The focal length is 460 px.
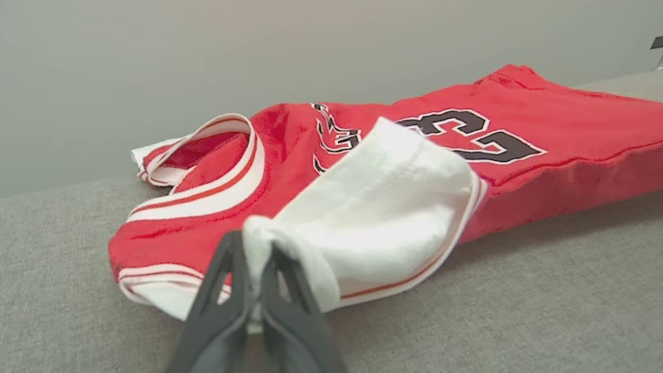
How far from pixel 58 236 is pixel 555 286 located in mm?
277

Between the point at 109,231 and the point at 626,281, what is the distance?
28.2 cm

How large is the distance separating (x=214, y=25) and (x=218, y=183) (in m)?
0.318

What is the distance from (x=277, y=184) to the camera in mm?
275

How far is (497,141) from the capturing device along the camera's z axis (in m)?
0.358

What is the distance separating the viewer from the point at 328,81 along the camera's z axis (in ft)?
2.055

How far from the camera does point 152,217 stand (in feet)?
0.761

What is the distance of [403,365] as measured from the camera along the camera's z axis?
20.3cm

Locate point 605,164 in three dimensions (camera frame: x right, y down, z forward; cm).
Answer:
(13.9, -1.1, 26.9)

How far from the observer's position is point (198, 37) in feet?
1.699

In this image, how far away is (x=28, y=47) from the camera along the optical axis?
17.42 inches

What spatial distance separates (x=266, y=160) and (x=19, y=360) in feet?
0.585

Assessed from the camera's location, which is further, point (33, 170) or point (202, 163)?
point (33, 170)

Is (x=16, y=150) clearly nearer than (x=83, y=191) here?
No

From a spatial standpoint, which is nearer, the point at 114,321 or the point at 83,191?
the point at 114,321

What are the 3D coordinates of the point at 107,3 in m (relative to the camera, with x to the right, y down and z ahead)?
(-0.233, -0.195, 0.456)

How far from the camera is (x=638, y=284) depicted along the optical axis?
0.835ft
